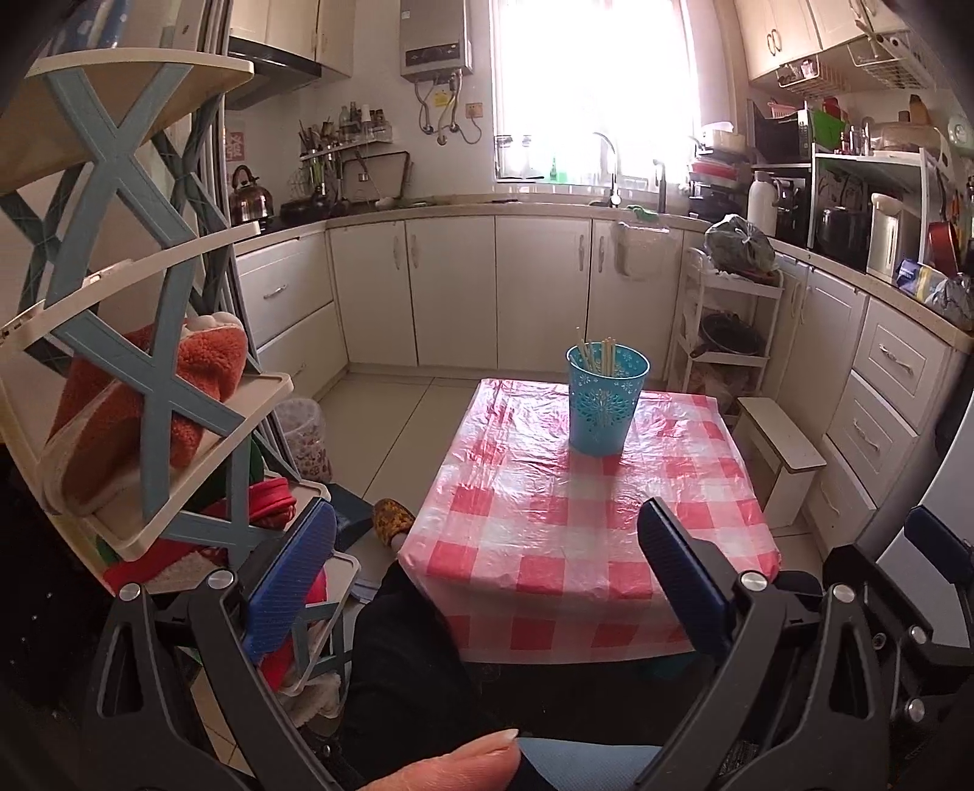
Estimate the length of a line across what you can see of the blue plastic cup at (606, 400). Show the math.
True span: about 11.0 cm
Edges: (569, 402), (638, 400)
Span in the image = sqrt((638 - 569)^2 + (402 - 400)^2) = 69 px
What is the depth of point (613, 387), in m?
0.525
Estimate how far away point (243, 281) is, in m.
1.004
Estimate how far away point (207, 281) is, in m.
0.314
